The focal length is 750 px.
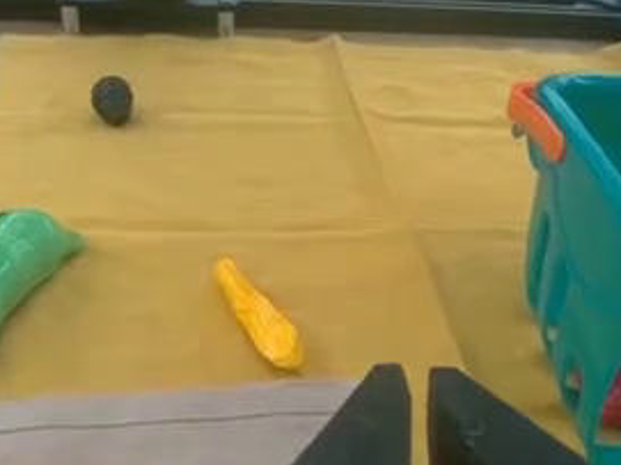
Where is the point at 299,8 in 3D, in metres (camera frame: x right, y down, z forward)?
(-0.007, -0.161, 0.556)

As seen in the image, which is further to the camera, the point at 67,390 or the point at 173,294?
the point at 173,294

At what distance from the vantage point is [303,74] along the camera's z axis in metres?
0.492

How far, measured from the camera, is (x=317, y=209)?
36.3 cm

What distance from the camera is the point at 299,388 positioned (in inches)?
10.42

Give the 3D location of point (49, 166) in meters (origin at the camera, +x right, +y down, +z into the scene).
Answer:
(-0.129, -0.032, 0.380)

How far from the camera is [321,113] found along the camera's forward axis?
1.466 ft

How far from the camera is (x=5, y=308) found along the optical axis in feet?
0.909

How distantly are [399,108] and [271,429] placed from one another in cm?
26.0

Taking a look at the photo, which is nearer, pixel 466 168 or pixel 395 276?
pixel 395 276

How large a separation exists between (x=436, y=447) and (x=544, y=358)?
0.202 m

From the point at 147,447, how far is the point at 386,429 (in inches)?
6.91

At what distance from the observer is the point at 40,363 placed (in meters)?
0.269

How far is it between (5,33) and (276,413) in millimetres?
383

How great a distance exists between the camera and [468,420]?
0.085 metres

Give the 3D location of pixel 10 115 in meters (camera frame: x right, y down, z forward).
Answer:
(-0.163, -0.063, 0.420)

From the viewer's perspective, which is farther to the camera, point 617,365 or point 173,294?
point 173,294

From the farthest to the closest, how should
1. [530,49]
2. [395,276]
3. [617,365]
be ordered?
[530,49] > [395,276] > [617,365]

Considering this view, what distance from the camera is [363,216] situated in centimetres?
35.9

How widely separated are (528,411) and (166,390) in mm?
129

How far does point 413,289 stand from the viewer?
31.5 cm

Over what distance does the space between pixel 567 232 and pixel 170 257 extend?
168 mm

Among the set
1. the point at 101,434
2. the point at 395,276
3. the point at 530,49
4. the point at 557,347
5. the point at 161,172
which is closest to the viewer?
the point at 101,434
